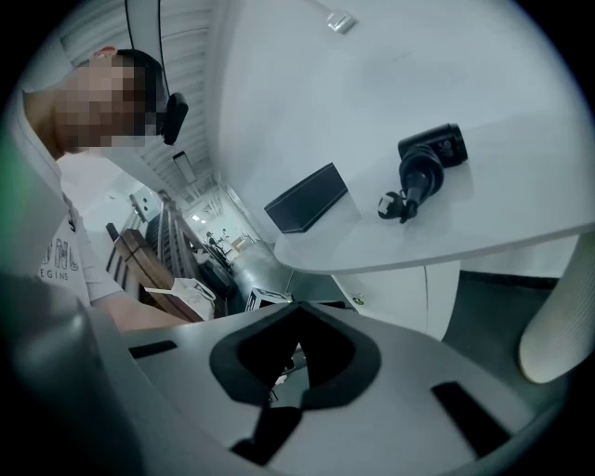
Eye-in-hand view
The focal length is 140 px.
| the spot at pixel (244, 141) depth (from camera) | 125 cm. |
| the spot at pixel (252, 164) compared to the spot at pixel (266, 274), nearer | The spot at pixel (252, 164). |
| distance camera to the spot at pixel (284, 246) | 31 cm. |
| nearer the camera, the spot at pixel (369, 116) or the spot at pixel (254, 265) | The spot at pixel (369, 116). |
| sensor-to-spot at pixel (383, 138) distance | 46 cm. |
